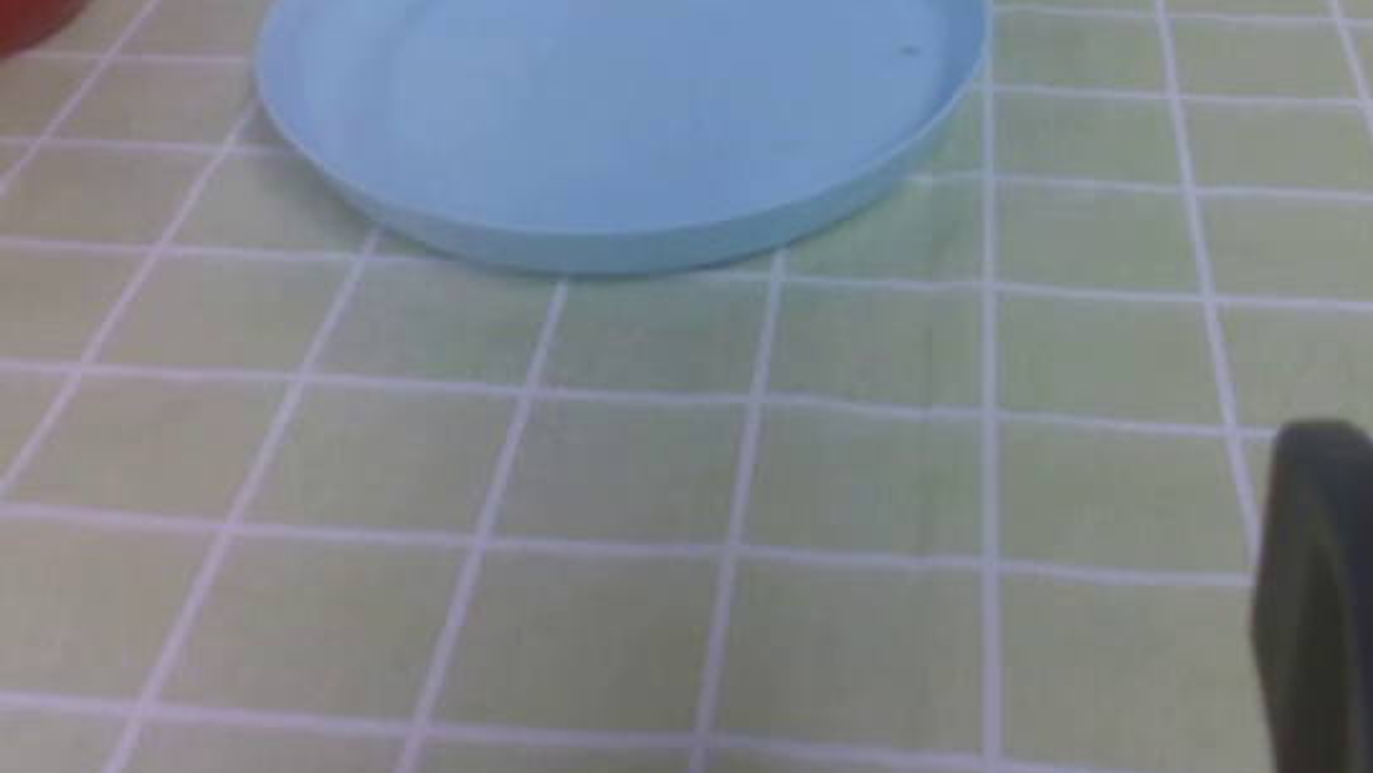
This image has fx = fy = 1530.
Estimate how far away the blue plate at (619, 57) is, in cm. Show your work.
True size: about 18.9 cm
Edges: (257, 64), (981, 64)
Size in pixels = 981 - 257 = 724 px
Distance from the camera = focal length * true size / size in pixels = 1530 * 18.9 / 724 = 39.9 cm
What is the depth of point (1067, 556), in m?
0.30
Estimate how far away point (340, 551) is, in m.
0.30
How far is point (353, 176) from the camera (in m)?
0.37
